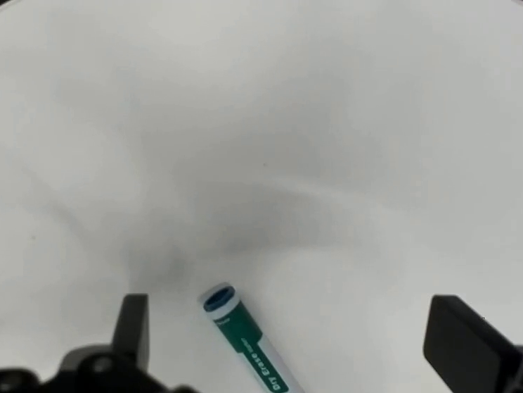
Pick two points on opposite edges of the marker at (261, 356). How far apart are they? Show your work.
Physical size ≈ 2.0 cm
Edge pixels: (247, 367), (275, 348)
Apparent size = √((275 − 247)² + (367 − 348)²) = 34 px
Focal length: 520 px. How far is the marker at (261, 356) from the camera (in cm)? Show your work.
Depth = focal length × physical size ÷ apparent size = 520 × 2.0 ÷ 34 = 30.6 cm
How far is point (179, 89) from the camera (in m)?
0.264
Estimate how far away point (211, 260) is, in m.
0.291
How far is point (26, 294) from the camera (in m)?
0.301
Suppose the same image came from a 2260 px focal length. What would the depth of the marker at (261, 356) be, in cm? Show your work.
Depth = focal length × physical size ÷ apparent size = 2260 × 2.0 ÷ 34 = 132.9 cm
